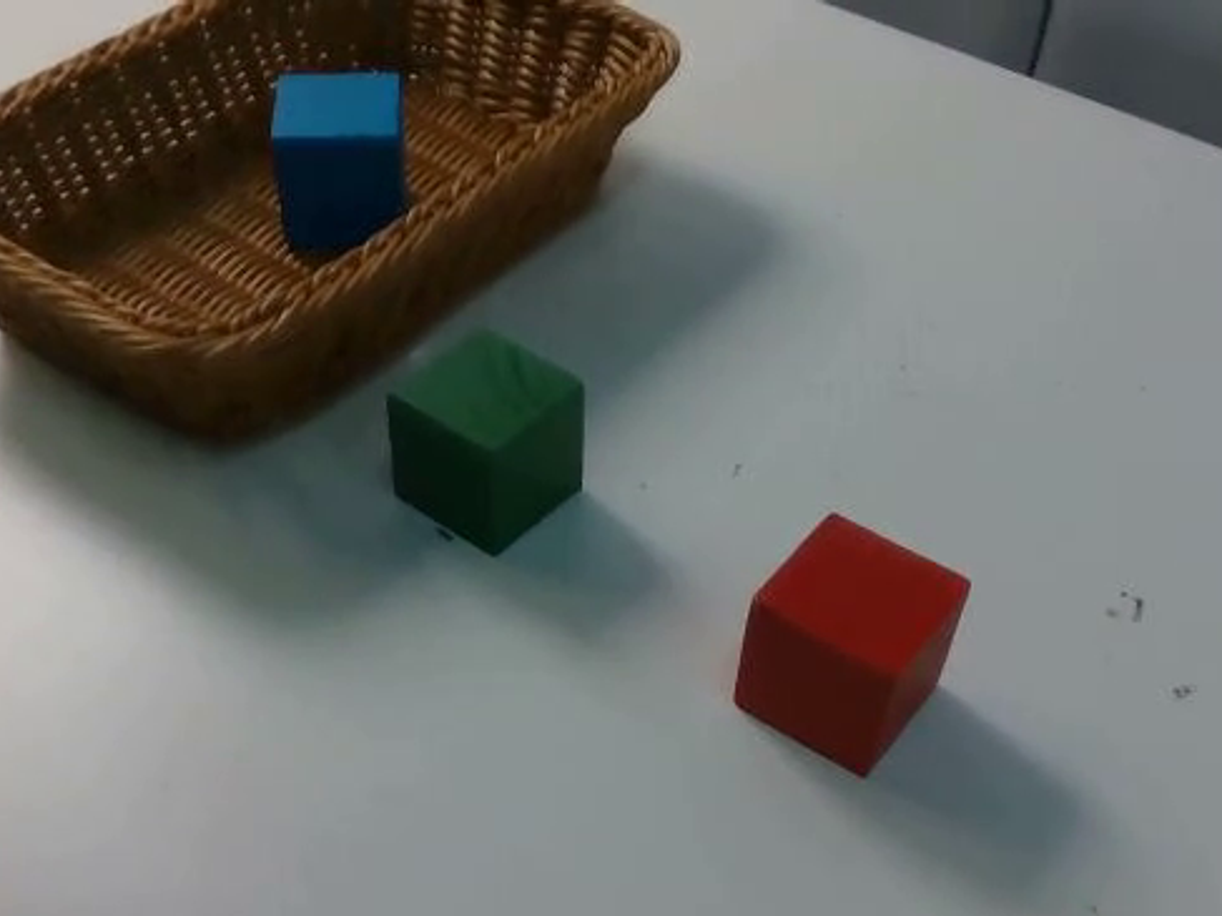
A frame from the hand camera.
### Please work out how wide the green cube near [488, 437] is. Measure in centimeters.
Approximately 8 centimeters.

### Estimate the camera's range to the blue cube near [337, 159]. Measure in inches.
Depth: 24 inches.

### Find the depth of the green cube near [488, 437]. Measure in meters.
0.51 meters, roughly.

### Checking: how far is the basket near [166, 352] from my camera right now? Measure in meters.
The basket near [166, 352] sits about 0.51 meters away.

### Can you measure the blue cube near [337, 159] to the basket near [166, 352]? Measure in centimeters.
~15 centimeters

